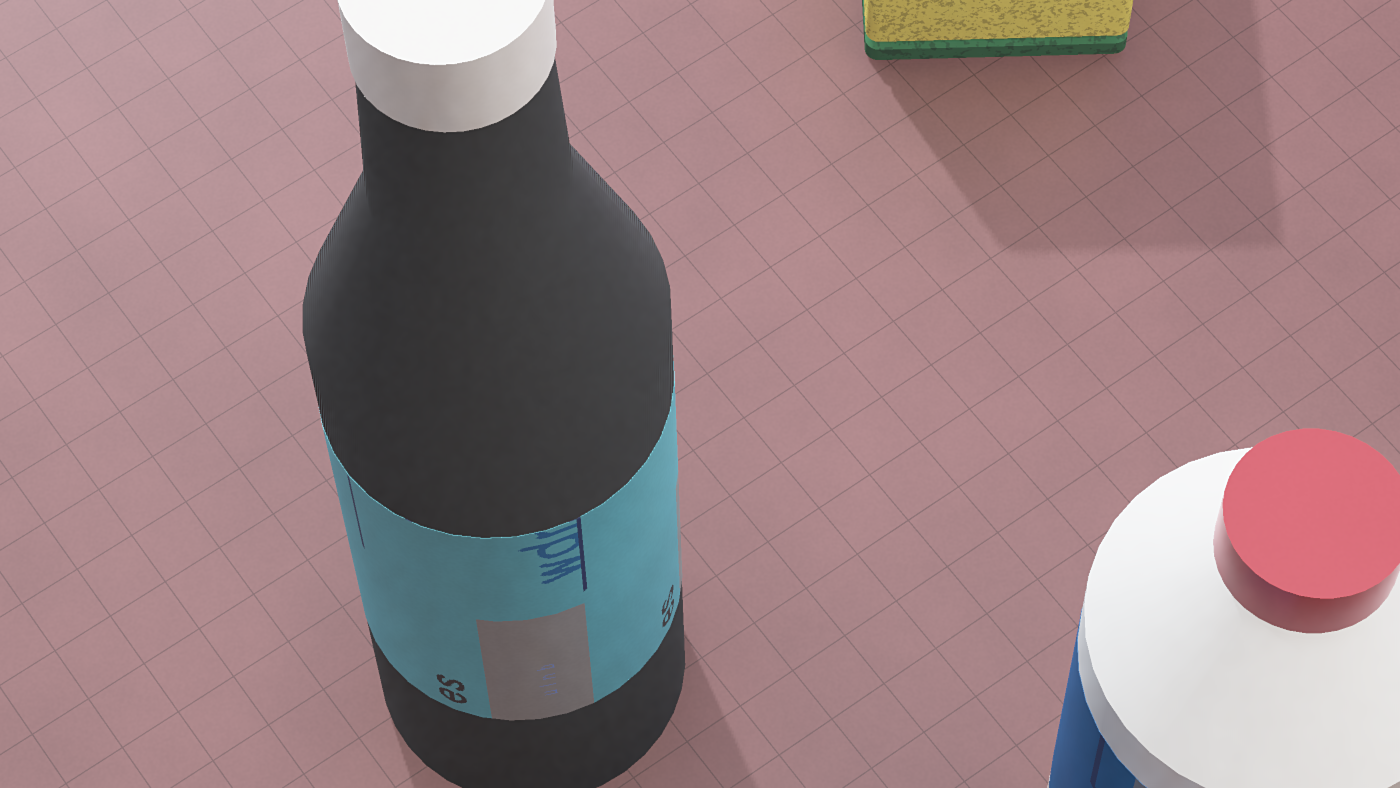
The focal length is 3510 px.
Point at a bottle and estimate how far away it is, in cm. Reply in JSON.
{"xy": [498, 407], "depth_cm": 54.6}
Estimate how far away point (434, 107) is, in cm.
49.1
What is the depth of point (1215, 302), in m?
0.728
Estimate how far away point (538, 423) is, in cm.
55.1
